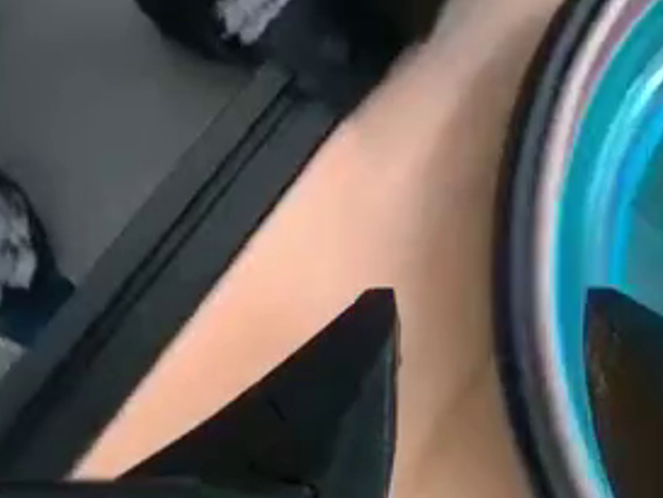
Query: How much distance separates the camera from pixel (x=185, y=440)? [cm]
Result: 6.7 cm
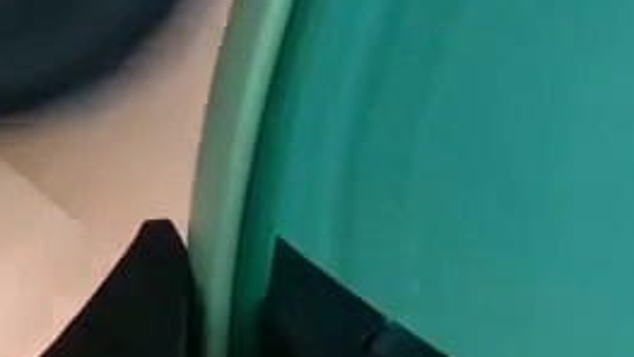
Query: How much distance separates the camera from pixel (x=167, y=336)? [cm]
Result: 7.1 cm
